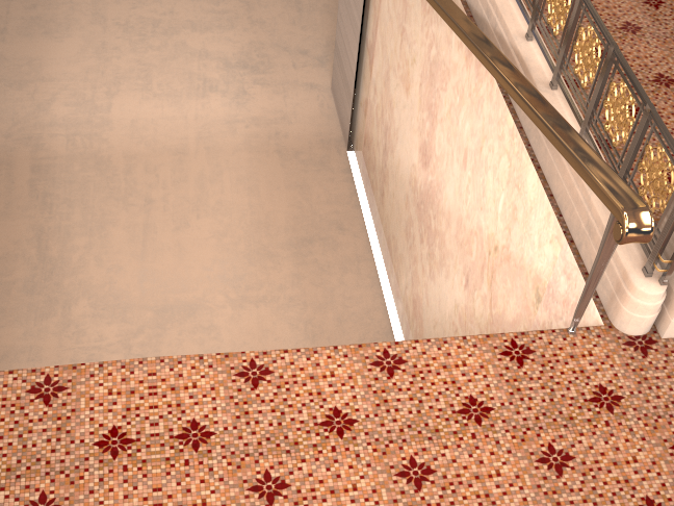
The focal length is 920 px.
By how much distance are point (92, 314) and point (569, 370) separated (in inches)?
194

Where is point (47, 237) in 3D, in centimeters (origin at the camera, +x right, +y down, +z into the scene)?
(-263, -13, 834)

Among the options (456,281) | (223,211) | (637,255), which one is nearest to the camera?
(637,255)

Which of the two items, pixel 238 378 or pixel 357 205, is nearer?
pixel 238 378

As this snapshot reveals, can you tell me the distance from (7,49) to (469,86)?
21.1 ft

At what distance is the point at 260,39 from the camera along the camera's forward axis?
10.8 metres

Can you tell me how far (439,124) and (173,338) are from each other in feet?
9.39

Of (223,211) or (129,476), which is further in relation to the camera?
(223,211)

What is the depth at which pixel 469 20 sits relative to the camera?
17.6 ft

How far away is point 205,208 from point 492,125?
13.1ft

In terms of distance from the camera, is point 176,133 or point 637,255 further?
point 176,133

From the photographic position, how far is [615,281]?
4.06m

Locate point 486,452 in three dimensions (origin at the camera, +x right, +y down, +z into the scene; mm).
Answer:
(589, 783, 3556)

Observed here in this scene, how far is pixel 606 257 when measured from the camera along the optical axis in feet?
12.1

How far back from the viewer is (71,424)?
3.50 metres

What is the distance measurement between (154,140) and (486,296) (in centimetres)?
488

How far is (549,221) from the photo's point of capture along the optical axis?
4647 mm

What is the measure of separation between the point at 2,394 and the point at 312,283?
4763 mm

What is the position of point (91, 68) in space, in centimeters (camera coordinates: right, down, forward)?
(-267, -199, 1018)

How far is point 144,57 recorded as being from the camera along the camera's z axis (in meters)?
10.4

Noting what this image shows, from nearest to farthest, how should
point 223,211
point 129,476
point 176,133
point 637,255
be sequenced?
point 129,476 → point 637,255 → point 223,211 → point 176,133

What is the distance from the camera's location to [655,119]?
385 cm

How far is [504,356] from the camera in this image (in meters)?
3.91
